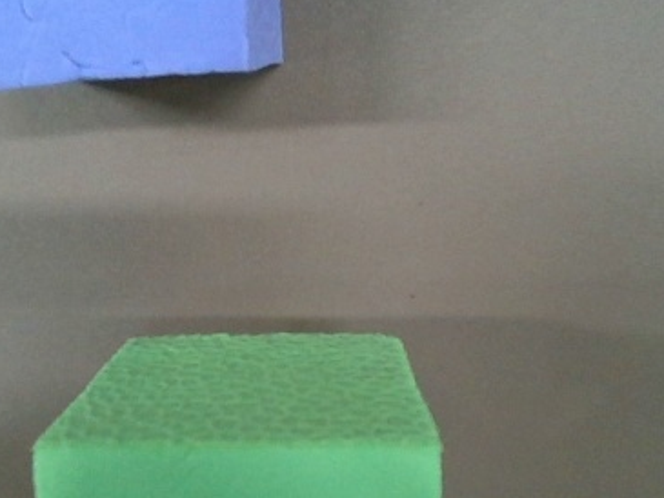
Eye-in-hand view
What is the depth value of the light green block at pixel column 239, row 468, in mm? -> About 99 mm
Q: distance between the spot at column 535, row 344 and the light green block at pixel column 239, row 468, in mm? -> About 136 mm
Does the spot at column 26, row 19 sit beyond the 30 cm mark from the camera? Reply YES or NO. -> NO
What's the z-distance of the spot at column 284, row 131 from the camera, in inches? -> About 7.8 in
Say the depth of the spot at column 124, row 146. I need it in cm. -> About 20.1 cm
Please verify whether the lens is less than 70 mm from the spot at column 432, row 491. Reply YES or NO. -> NO
